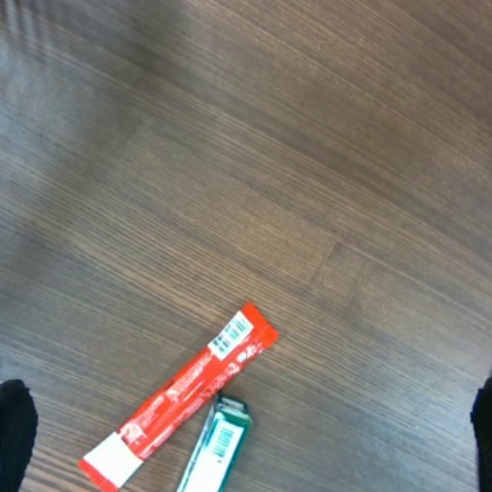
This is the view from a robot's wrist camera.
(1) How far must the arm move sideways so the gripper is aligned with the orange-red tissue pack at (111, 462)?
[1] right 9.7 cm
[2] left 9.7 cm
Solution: 2
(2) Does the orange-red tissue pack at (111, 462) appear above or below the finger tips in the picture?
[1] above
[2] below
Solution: 2
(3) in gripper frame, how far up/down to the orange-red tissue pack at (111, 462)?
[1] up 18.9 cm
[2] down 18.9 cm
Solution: 2
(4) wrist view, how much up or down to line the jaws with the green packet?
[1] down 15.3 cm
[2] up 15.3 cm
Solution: 1
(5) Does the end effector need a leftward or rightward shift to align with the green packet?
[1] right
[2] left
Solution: 2
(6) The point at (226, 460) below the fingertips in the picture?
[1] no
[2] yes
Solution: 2
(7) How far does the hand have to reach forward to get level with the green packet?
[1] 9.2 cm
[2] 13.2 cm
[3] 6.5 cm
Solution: 2
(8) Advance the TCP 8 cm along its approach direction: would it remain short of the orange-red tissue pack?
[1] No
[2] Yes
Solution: 2
